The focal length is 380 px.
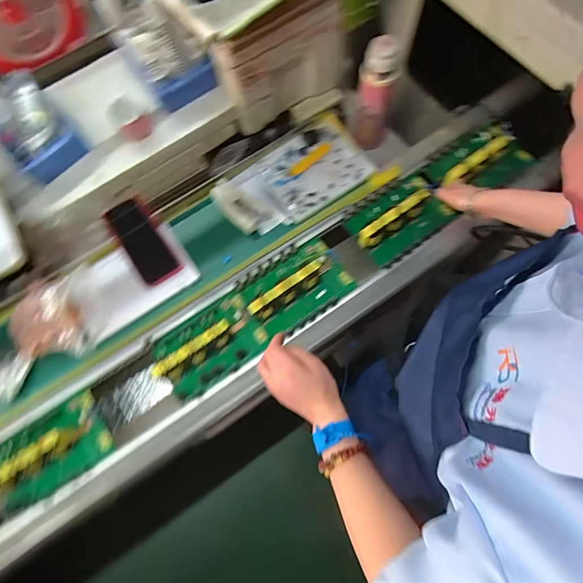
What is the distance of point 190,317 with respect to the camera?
665mm

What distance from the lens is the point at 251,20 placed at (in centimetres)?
55.2

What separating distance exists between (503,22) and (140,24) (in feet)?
2.09

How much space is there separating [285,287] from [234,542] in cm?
114.1

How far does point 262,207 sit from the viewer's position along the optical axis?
710 mm

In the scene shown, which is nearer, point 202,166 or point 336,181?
point 336,181

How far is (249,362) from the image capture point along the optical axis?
0.64 meters

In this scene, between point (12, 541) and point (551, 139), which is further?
point (551, 139)

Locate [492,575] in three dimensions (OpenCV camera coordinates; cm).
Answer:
(8.9, 12.5, 16.7)

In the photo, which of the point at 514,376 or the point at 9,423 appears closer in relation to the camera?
the point at 514,376

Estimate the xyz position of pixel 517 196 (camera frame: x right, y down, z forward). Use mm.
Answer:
(320, -134, 538)

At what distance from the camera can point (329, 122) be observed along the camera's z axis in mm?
762

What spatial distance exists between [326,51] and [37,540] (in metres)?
0.98

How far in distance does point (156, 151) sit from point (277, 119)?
0.29 m

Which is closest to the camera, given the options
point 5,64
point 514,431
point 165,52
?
point 514,431

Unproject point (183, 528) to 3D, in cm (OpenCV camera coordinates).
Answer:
(-36.6, 80.2, 128.1)

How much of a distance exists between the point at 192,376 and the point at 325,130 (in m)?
0.53

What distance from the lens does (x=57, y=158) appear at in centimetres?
69.0

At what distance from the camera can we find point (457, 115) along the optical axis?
0.76 m

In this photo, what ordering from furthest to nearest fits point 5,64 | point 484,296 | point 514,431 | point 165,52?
1. point 5,64
2. point 165,52
3. point 484,296
4. point 514,431

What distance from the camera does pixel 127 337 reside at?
64.9 centimetres

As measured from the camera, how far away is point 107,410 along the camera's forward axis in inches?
27.92

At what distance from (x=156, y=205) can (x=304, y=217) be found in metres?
0.36
